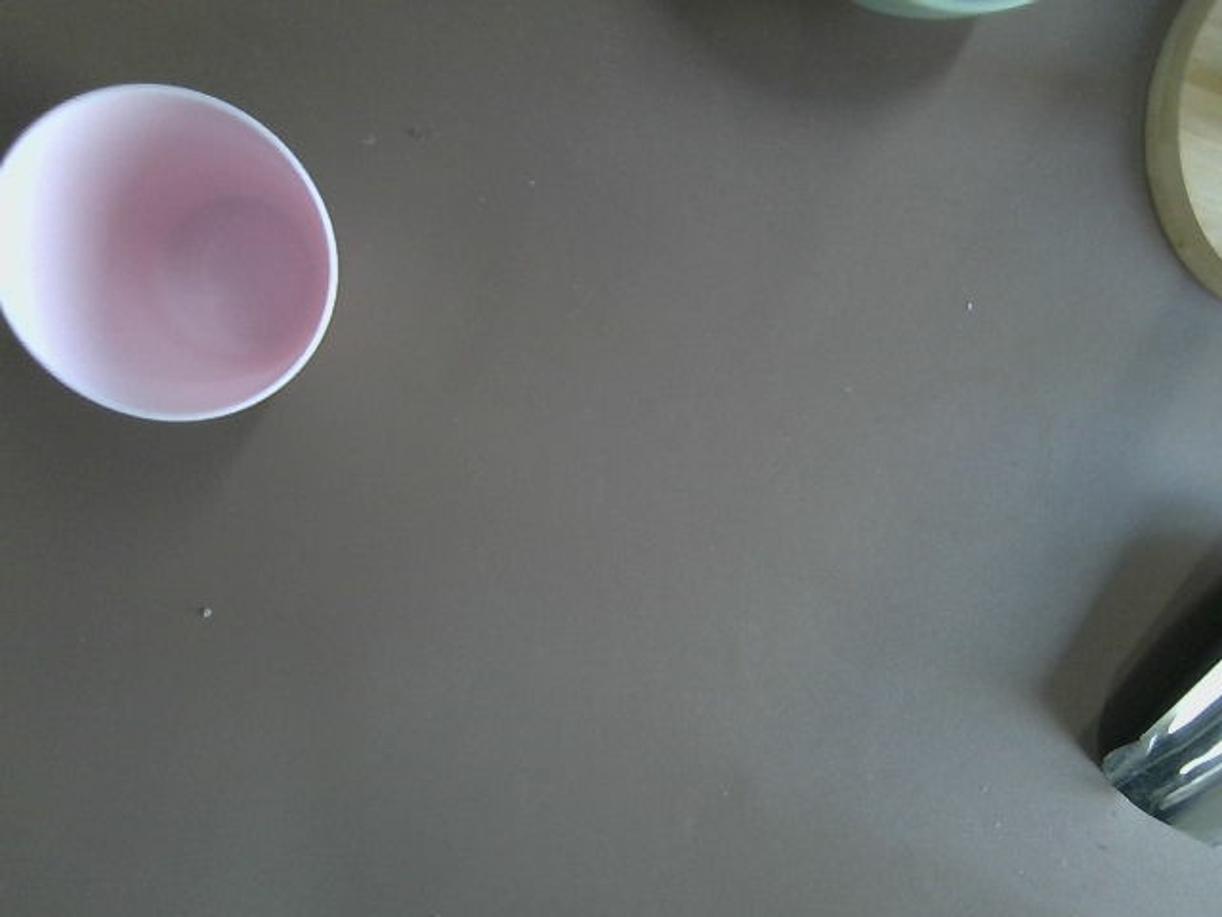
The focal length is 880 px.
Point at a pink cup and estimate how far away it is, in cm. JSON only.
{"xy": [167, 237], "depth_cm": 27.4}
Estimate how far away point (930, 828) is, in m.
0.368
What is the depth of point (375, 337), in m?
0.295
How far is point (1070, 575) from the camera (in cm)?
36.2
